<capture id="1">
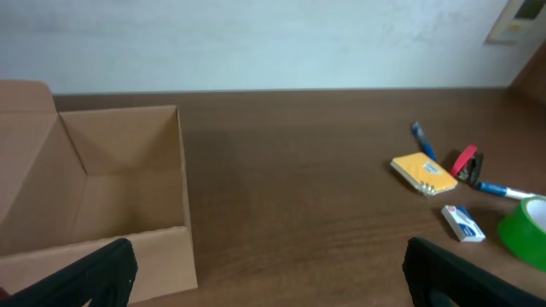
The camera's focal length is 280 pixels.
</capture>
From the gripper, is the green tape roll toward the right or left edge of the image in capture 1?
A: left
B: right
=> B
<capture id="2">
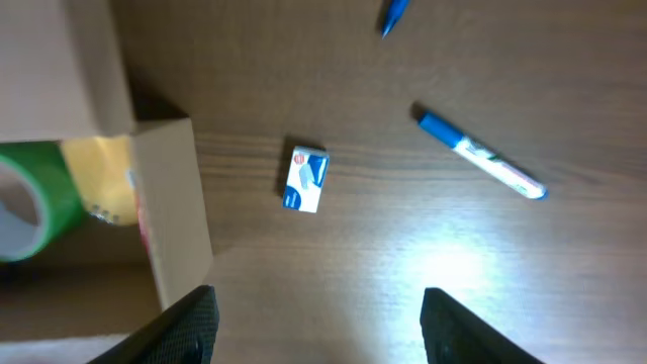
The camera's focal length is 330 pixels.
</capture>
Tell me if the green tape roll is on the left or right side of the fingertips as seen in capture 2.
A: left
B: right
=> A
